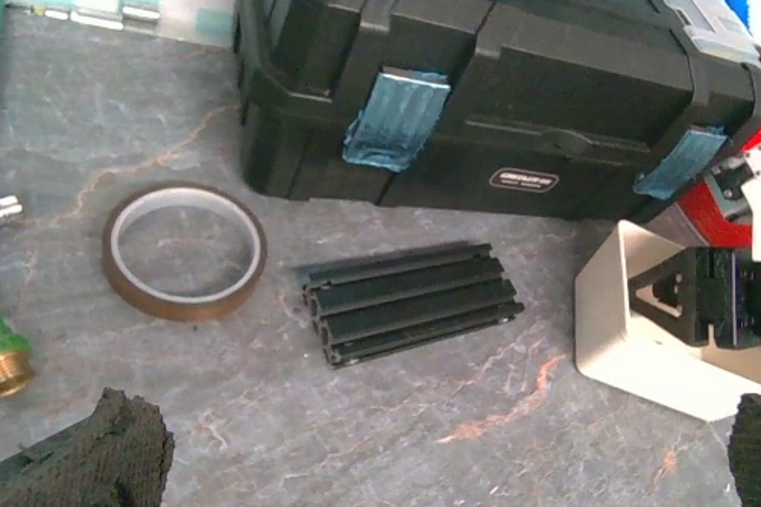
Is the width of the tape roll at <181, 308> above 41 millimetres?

Yes.

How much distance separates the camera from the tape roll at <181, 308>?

Approx. 13.2 inches.

